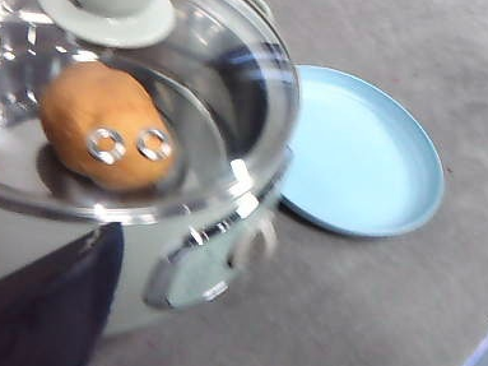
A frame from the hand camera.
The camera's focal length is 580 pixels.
> Viewed from the camera, which direction does the potato move if it trades places with the lid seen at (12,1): right or left?
left
> If this photo were flipped top-to-bottom, which side of the lid would the potato be on: right or left?
right
> If the image were cropped to keep only x >= width / 2, would the plate seen at (366,176) be cut out?
no
